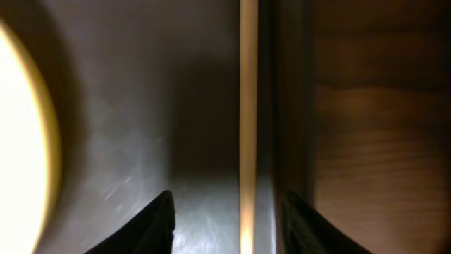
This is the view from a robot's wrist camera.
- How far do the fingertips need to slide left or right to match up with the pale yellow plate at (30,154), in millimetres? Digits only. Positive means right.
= -88
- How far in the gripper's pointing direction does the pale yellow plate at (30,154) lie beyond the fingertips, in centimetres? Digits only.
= 1.6
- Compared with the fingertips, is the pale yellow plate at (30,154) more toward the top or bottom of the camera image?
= top
